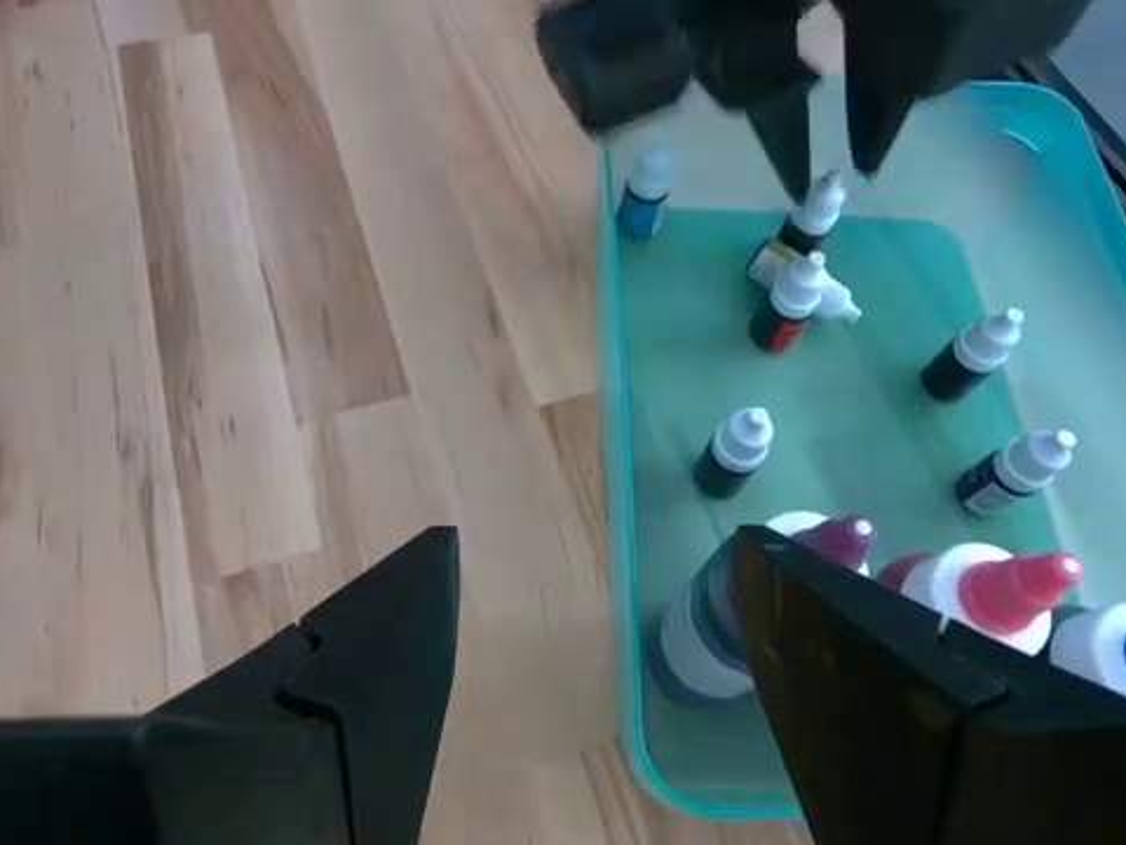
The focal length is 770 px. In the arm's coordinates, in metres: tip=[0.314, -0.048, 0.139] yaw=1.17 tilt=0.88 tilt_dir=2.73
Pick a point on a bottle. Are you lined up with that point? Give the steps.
Bottle: at (1019, 468)
Spot straight below the gripper: (559, 723)
Gap right in the image ≈ 0.156 m
Gap up in the image ≈ 0.078 m
Image right, in the arm's axes = (cos(yaw), sin(yaw)) = (cos(1.17), sin(1.17)) = (0.390, 0.921)
Image up, in the arm's axes = (-sin(yaw), cos(yaw)) = (-0.921, 0.390)
Move = gap right × image right + gap up × image up = 0.156 × (0.390, 0.921) + 0.078 × (-0.921, 0.390) = (-0.011, 0.174) m
Target = tip + move = (0.314, -0.048) + (-0.011, 0.174) = (0.303, 0.126) m
Length of the move = √((-0.011)² + 0.174²) = 0.174 m
Lined up (within 0.02 m)? 0.174 ≥ 0.02, so no
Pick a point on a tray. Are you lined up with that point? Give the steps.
Tray: at (981, 231)
Spot straight below the gripper: (559, 723)
Gap right in the image ≈ 0.196 m
Gap up in the image ≈ 0.212 m
Image right, in the arm's axes = (cos(yaw), sin(yaw)) = (cos(1.17), sin(1.17)) = (0.390, 0.921)
Image up, in the arm's axes = (-sin(yaw), cos(yaw)) = (-0.921, 0.390)
Move = gap right × image right + gap up × image up = 0.196 × (0.390, 0.921) + 0.212 × (-0.921, 0.390) = (-0.119, 0.263) m
Target = tip + move = (0.314, -0.048) + (-0.119, 0.263) = (0.195, 0.215) m
Length of the move = √((-0.119)² + 0.263²) = 0.289 m
Lined up (within 0.02 m)? 0.289 ≥ 0.02, so no
